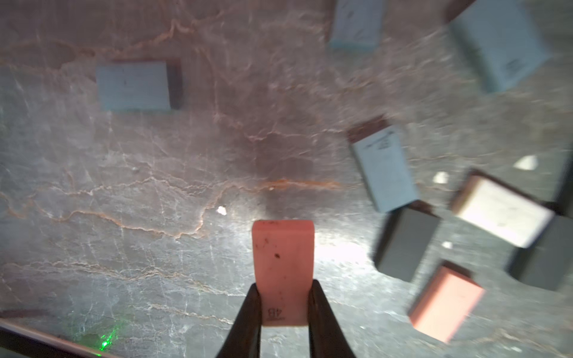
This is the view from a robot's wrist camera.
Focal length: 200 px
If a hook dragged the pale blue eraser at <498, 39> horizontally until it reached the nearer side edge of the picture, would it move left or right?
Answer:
right
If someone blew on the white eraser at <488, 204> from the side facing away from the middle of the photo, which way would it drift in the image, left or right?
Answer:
left
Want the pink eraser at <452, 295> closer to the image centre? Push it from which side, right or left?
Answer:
right
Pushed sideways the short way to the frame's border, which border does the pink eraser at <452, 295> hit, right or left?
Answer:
right
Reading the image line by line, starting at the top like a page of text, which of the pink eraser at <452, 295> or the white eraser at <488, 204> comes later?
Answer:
the pink eraser
